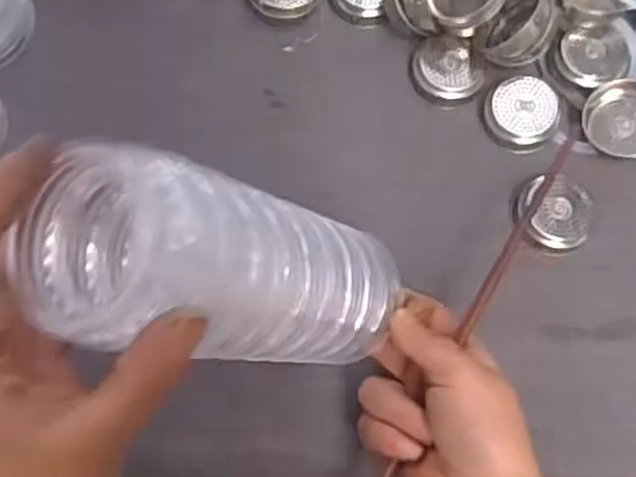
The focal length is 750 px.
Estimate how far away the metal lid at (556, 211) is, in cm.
41.1
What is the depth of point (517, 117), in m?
0.41
